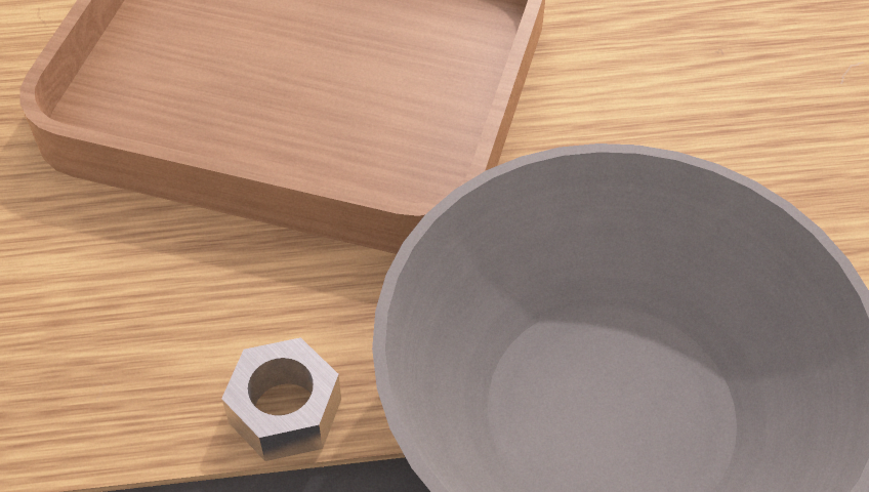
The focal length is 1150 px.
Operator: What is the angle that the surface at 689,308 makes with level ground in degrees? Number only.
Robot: 37
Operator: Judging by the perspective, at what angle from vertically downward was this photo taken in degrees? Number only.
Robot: 36
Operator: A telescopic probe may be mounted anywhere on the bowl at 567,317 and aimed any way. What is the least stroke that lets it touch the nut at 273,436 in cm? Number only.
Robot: 2
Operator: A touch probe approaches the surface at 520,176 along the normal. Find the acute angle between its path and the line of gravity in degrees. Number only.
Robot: 71
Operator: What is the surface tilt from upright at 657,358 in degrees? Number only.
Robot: 90
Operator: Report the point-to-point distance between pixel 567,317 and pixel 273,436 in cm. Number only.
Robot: 9
